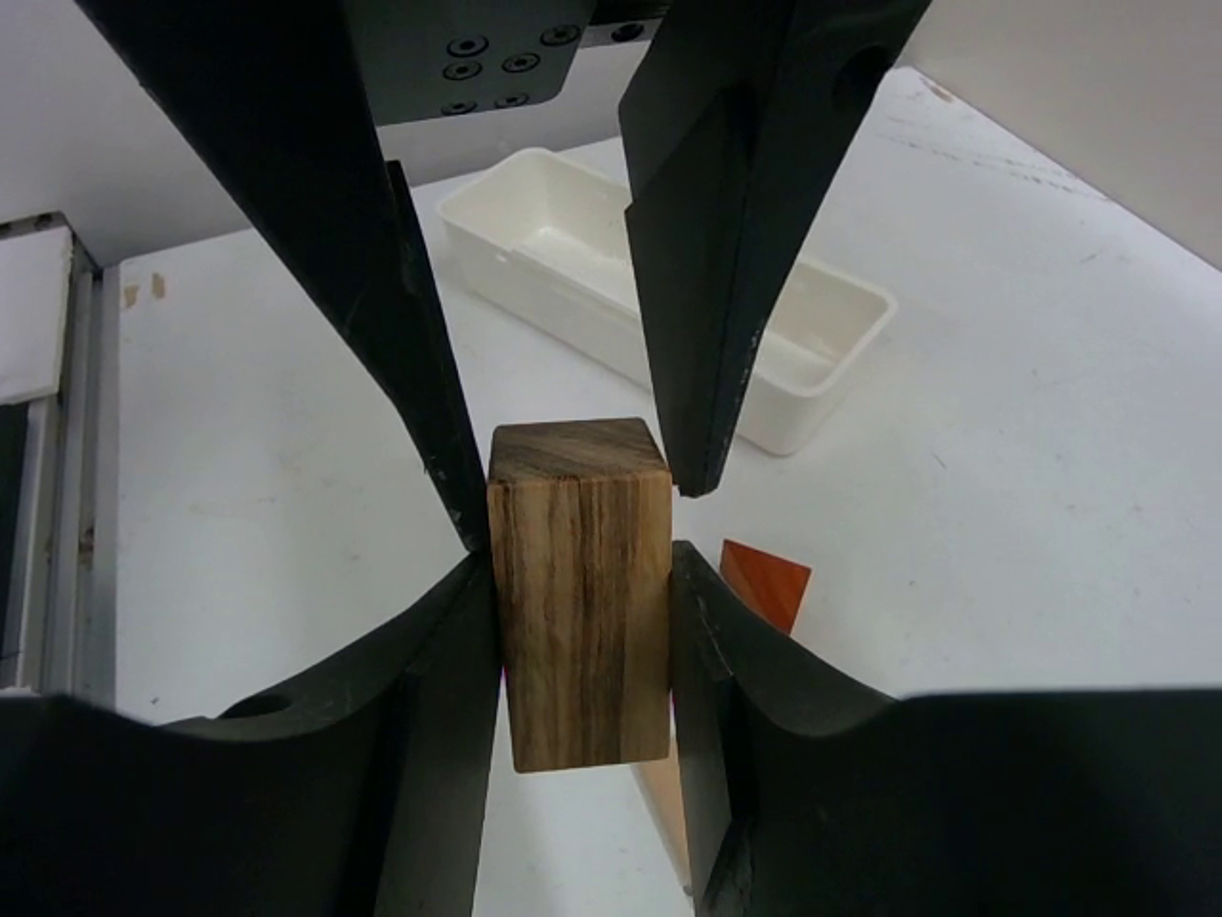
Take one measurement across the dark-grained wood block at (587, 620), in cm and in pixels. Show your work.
True size ≈ 6.6 cm
Endpoints: (574, 420), (597, 765)
Apparent size = √((597 - 574)² + (765 - 420)²) = 346 px
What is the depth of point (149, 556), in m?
0.386
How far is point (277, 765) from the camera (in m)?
0.049
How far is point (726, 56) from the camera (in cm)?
9.4
